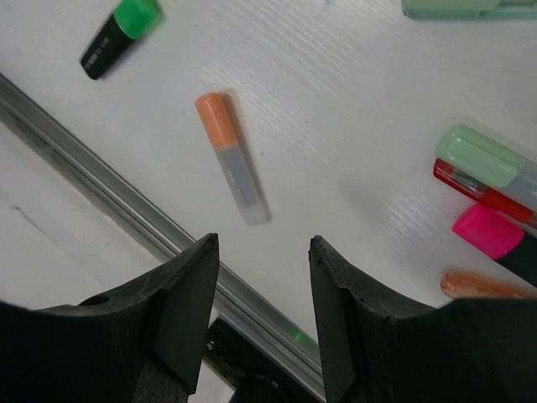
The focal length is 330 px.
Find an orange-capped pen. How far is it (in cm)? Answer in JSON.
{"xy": [211, 108], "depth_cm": 25.9}
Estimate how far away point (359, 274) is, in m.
0.096
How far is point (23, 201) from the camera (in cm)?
47.7
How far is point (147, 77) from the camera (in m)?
0.293
